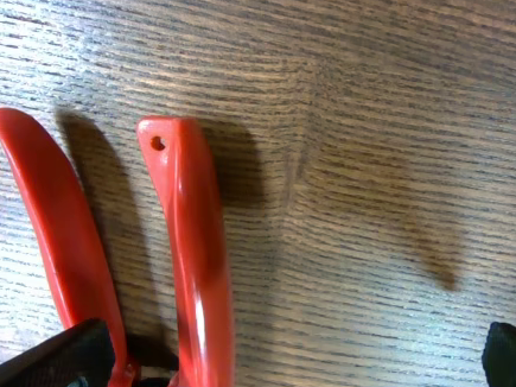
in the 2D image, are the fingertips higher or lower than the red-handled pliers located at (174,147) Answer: Lower.
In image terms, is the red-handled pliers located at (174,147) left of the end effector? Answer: Yes.
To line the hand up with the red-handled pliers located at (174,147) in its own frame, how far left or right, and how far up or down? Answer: Left by 0.029m / up by 0.044m.
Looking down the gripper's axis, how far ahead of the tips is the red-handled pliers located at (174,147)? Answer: 0.016m.
